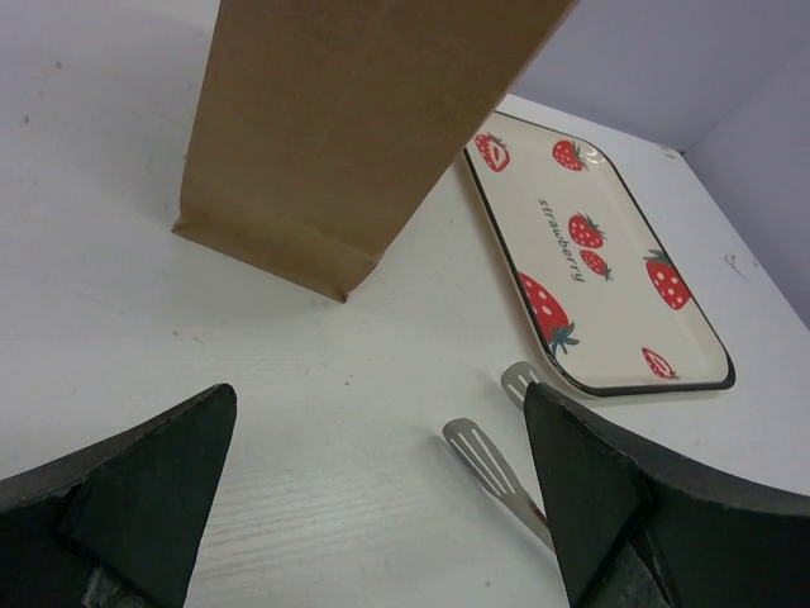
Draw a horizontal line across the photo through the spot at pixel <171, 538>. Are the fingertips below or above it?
above
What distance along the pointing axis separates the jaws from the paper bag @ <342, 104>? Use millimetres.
137
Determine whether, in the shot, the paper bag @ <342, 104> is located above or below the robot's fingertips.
above
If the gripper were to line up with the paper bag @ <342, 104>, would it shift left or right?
left
